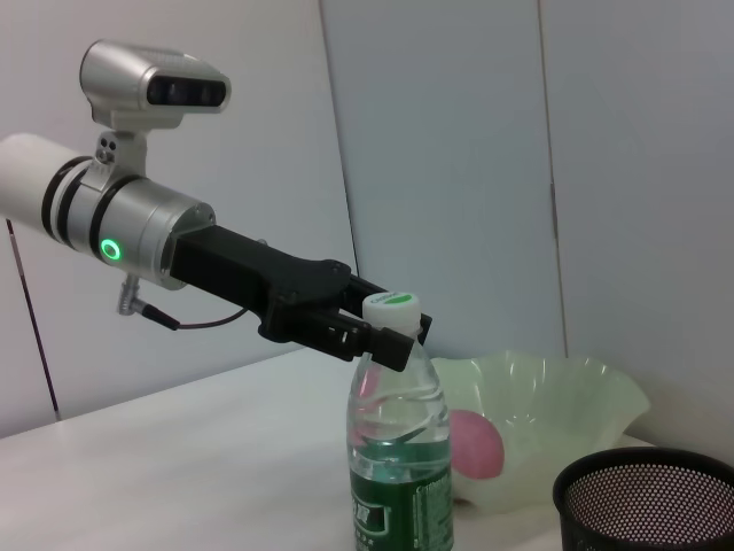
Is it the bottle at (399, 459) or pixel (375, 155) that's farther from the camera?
pixel (375, 155)
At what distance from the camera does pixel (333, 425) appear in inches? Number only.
26.6
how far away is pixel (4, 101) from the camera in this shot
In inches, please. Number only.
28.5
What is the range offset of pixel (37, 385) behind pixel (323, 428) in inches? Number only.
4.4
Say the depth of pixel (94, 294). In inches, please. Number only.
31.3
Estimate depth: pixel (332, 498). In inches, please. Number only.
21.2
